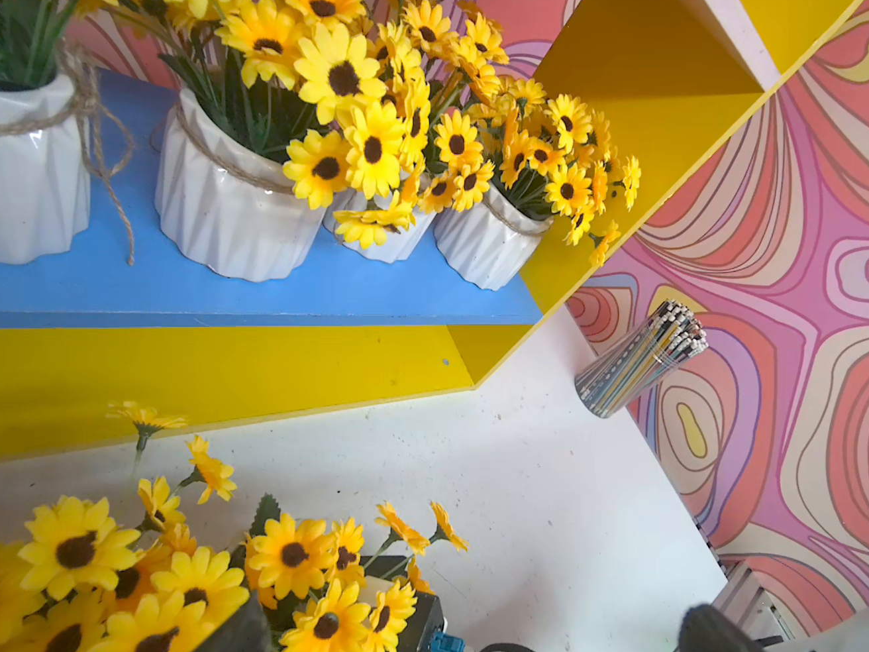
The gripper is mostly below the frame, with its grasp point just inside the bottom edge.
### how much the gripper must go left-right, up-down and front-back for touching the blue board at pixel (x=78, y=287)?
194 millimeters to the left, 26 millimeters up, 152 millimeters forward

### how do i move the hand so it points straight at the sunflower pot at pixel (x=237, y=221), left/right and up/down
129 millimeters to the left, 49 millimeters up

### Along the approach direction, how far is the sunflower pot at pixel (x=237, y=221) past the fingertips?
193 millimeters

